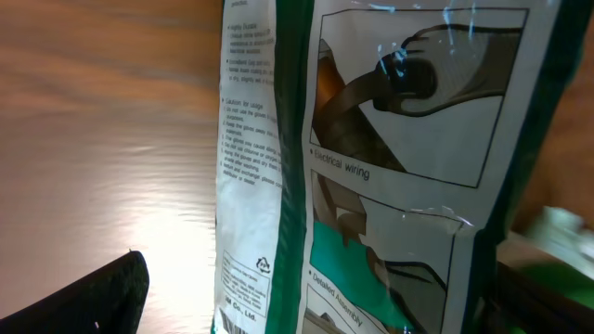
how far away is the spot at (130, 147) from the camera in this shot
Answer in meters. That's 0.160 meters.
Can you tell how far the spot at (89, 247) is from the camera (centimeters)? Estimated at 17.1 centimeters.
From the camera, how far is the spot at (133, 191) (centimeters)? Somewhere near 16.6 centimeters.
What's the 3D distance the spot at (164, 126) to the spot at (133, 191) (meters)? Straight line: 0.041 meters.
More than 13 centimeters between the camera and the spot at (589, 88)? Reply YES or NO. YES.
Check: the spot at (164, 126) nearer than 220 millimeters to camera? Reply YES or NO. YES.
